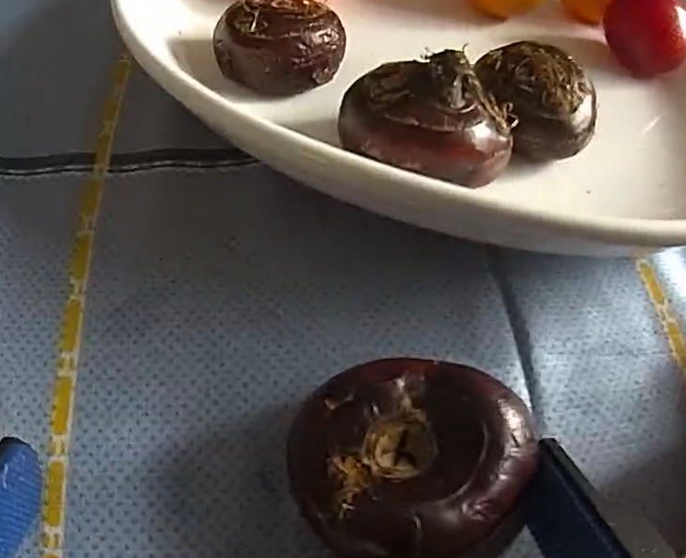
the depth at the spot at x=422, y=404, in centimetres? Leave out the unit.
10.5
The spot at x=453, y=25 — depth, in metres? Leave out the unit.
0.218
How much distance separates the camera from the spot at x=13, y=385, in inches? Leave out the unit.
4.5
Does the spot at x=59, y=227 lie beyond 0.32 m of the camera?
no
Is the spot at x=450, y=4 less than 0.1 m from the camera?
no
